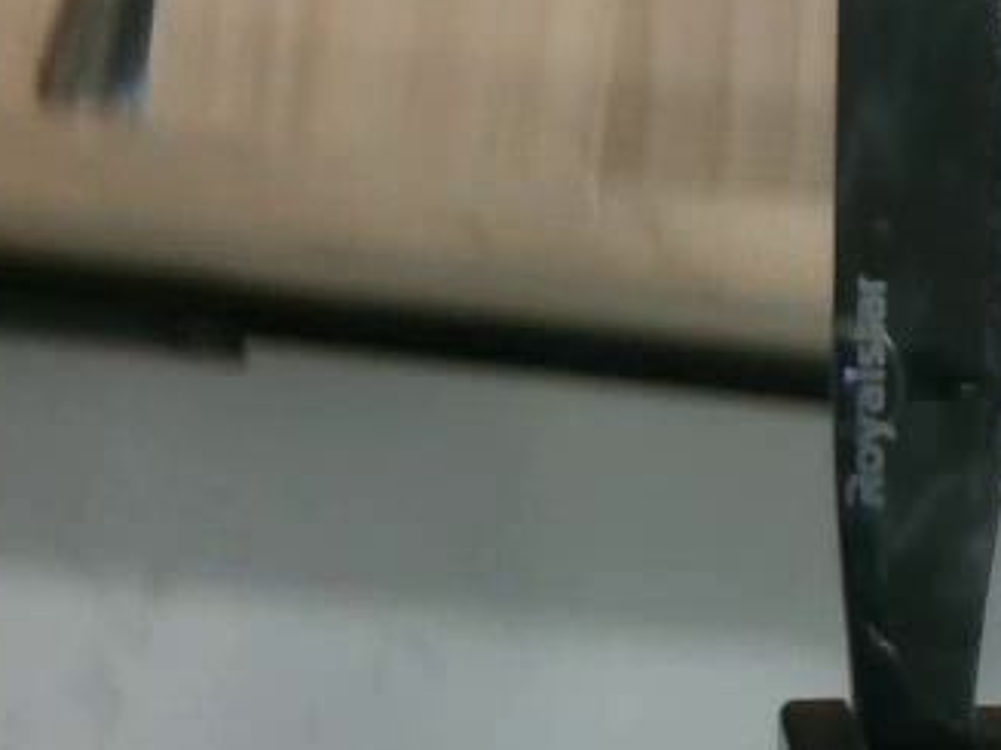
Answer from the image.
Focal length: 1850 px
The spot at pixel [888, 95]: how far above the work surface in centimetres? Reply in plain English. It's 20.8 centimetres up.
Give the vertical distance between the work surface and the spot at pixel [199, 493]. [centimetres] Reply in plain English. Its height is 0.0 centimetres.
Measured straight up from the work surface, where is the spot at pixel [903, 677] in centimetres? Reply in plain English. Its height is 20.0 centimetres.
